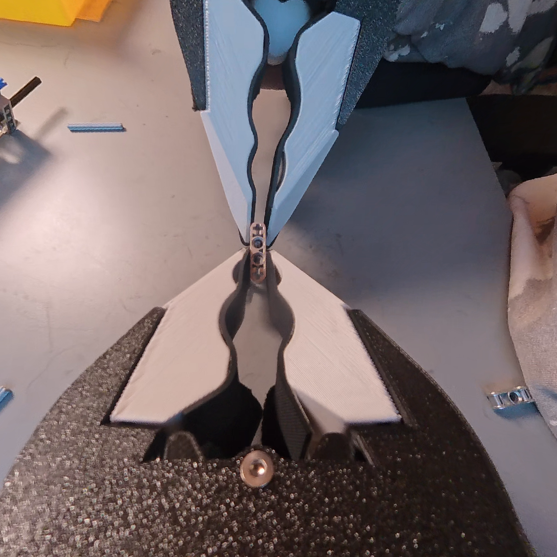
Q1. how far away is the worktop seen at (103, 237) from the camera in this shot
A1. 18.2 centimeters

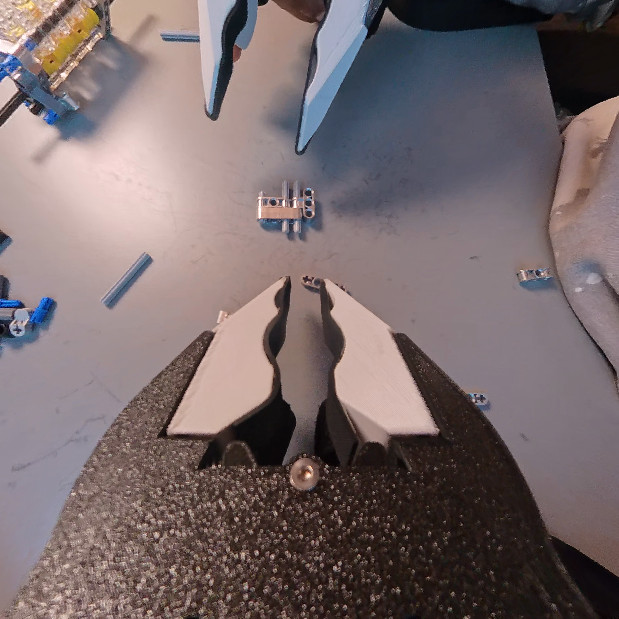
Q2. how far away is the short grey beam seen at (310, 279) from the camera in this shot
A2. 17.4 centimeters

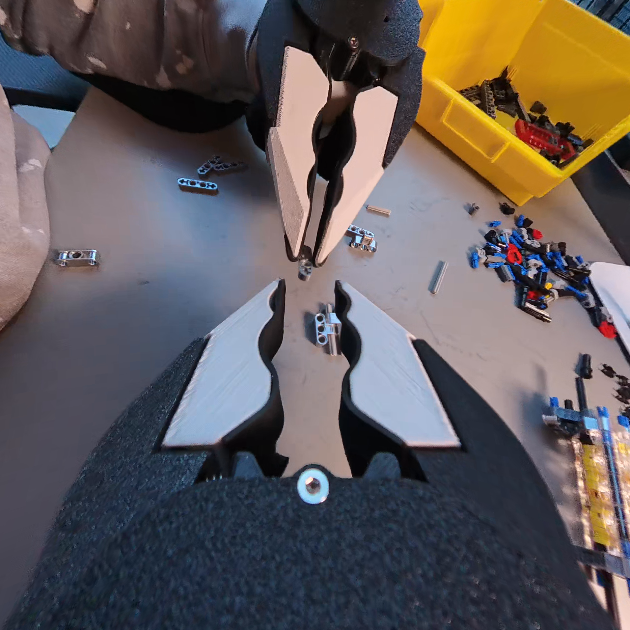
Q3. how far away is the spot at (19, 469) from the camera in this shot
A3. 13.2 centimeters

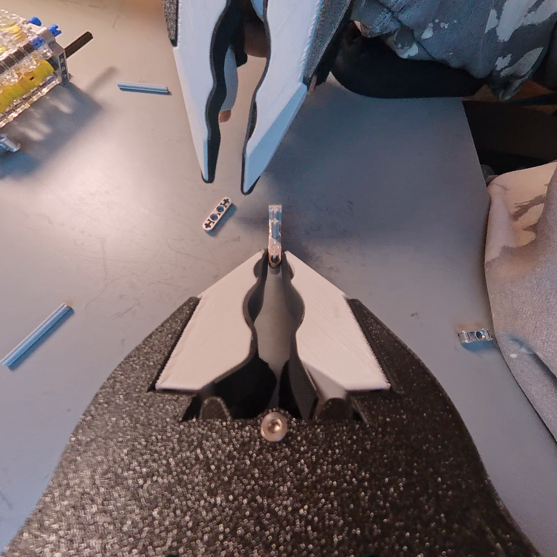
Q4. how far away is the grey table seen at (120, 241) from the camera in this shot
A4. 15.7 centimeters

